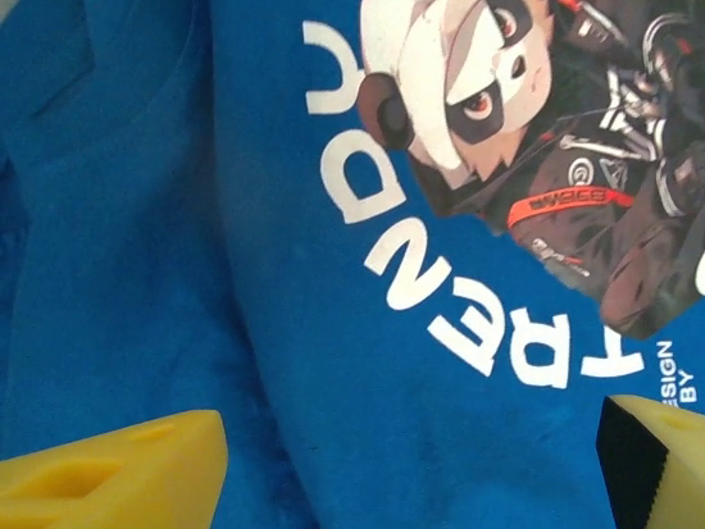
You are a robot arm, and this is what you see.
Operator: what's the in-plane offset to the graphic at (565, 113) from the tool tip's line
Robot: Right 6 cm, up 3 cm
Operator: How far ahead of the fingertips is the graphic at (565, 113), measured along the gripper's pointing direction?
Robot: Roughly 13 cm
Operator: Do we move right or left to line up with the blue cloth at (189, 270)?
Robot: Left
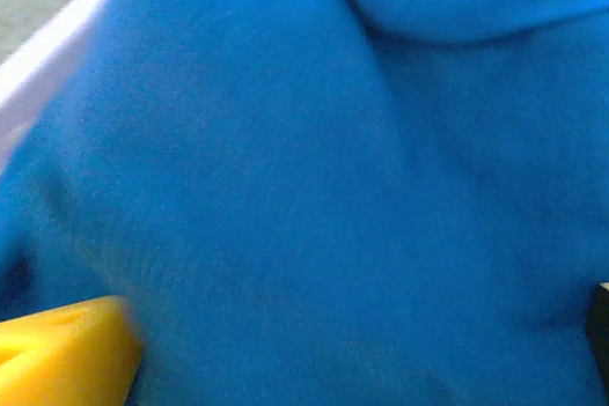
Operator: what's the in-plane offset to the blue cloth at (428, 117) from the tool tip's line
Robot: Right 1 cm, up 3 cm
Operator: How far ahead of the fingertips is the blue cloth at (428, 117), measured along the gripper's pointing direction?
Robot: Roughly 2 cm
